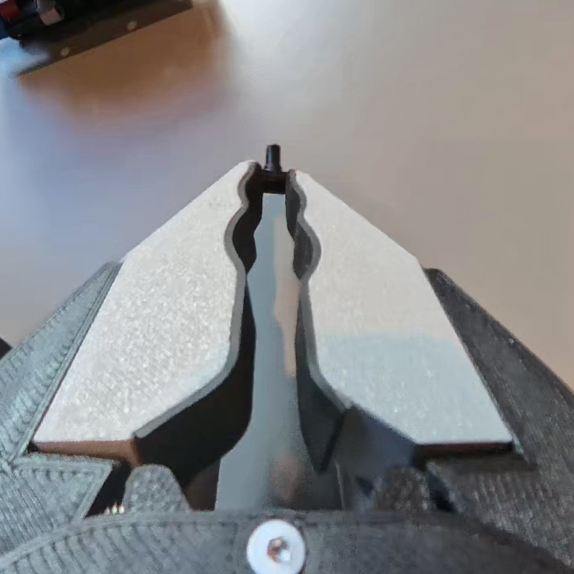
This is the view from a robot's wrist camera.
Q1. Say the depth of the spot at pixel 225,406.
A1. Looks like 2.9 in.

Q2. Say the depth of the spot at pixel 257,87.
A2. Looks like 7.0 in.

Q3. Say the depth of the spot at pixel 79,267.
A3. Looks like 6.8 in.

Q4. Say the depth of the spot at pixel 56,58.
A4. Looks like 7.9 in.

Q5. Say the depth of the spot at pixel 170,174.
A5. Looks like 6.9 in.

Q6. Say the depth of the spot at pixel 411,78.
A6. Looks like 6.6 in.

